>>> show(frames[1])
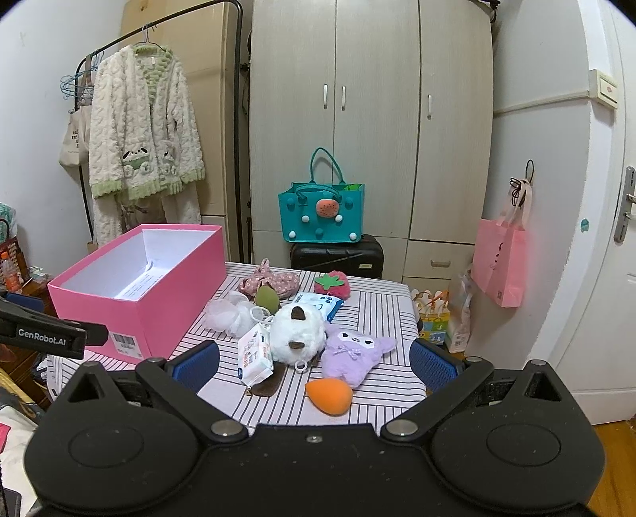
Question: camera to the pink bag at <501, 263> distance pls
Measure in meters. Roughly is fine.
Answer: 0.86

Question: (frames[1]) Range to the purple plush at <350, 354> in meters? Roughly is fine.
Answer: 0.34

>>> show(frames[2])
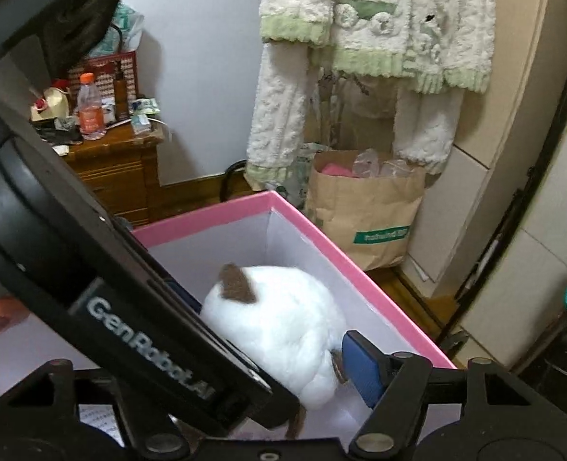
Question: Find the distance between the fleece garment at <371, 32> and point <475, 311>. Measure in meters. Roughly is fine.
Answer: 0.77

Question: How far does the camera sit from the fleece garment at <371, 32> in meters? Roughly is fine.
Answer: 0.60

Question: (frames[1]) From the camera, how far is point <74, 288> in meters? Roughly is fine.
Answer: 0.37

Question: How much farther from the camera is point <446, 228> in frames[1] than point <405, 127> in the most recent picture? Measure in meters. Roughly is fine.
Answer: 0.29

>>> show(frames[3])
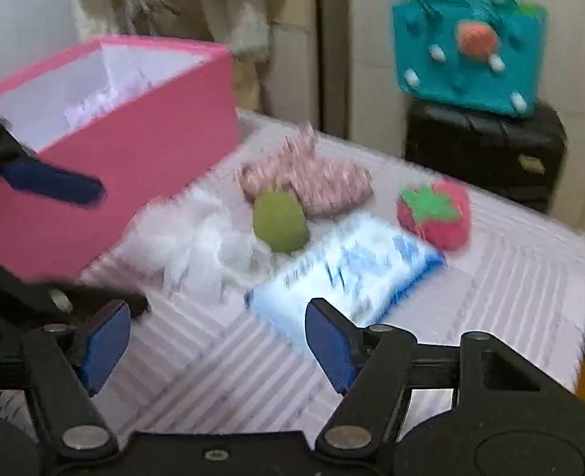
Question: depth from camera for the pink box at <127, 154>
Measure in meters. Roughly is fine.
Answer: 0.32

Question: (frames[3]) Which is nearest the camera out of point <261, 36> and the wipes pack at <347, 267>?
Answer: wipes pack at <347, 267>

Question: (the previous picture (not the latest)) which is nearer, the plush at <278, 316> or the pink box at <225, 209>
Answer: plush

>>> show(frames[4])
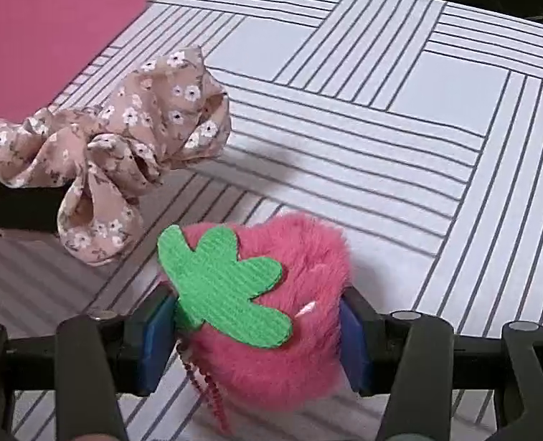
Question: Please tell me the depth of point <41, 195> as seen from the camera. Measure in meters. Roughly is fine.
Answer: 0.16

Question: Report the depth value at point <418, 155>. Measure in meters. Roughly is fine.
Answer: 0.25

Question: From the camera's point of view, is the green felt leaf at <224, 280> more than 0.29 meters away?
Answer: nope

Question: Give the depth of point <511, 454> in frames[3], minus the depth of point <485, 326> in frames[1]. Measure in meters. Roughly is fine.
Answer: -1.02

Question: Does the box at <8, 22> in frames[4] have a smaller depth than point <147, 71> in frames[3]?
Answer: yep

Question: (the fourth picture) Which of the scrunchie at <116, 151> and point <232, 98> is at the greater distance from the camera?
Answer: point <232, 98>

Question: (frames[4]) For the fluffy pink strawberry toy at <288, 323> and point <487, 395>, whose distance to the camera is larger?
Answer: point <487, 395>

